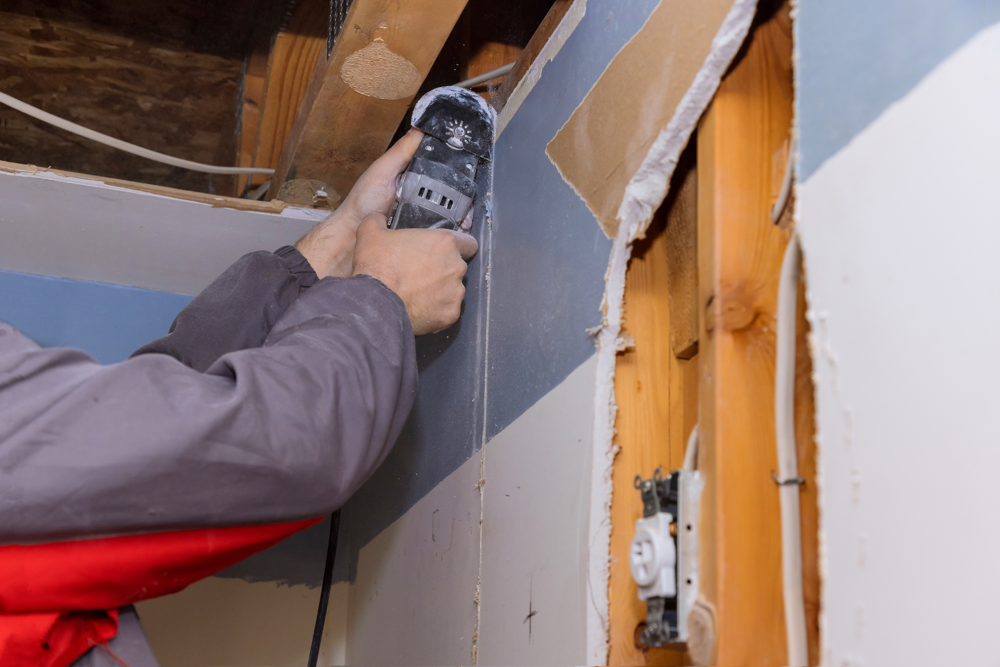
Tell me the width of the white electrical outlet in the real world.
approximately 3.1 cm
Could you tell me the width of the dusty tool body?
approximately 6.5 cm
Estimate how far from the lens the dusty tool body is.
approximately 107.3 cm
